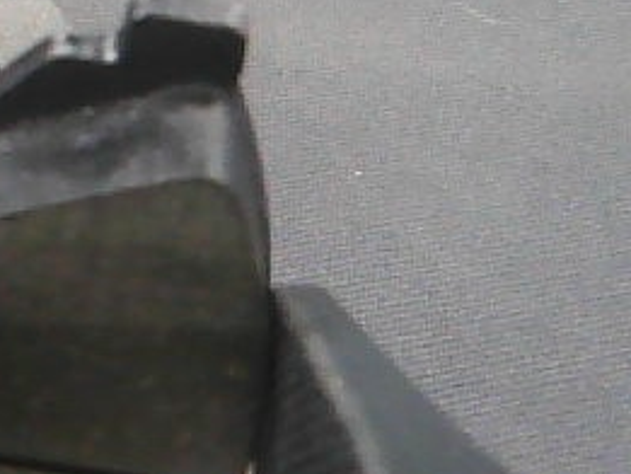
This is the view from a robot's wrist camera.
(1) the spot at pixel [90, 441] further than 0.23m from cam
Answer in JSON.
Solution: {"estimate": false}
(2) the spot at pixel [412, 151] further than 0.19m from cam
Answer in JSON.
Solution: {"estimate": true}
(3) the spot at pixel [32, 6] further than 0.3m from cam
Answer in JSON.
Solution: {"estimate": true}
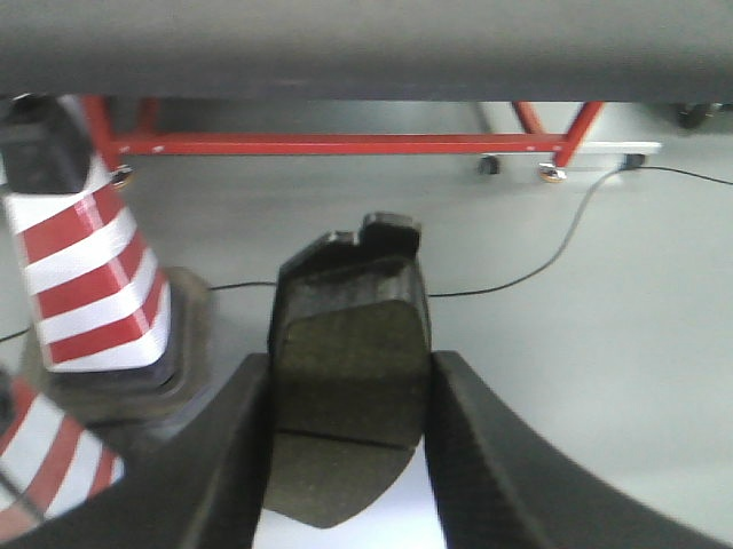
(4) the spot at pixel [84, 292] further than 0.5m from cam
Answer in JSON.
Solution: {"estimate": true}
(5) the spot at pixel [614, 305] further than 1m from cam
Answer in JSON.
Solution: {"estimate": true}
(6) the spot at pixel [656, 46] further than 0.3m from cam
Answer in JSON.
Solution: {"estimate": true}
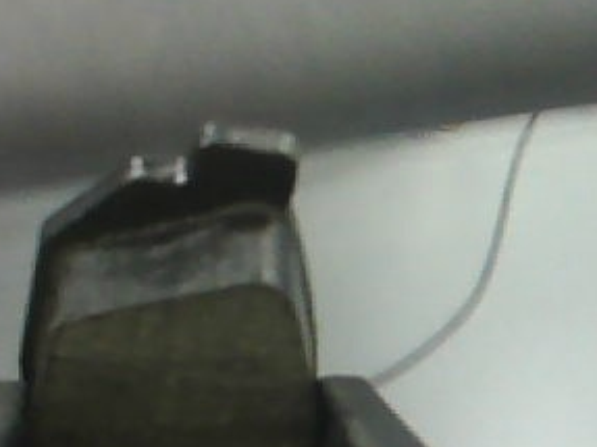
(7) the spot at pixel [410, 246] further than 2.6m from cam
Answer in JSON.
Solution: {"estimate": false}
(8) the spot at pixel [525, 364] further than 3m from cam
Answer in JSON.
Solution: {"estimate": false}
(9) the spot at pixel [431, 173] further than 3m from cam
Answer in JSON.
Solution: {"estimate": false}
